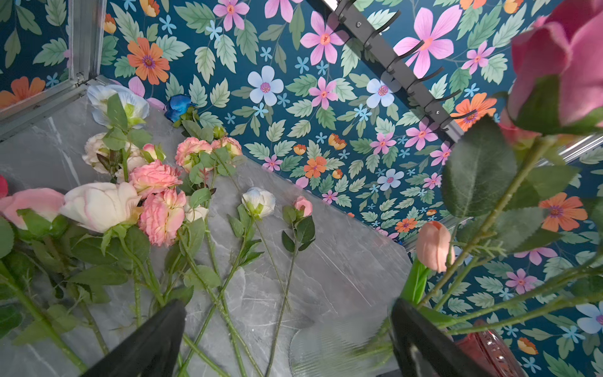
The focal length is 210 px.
farthest of the surface at (147, 217) and the surface at (292, 162): surface at (292, 162)
the surface at (426, 237) z distance from camera (mm): 208
nearer item, the surface at (163, 263) vs the surface at (79, 350): surface at (79, 350)
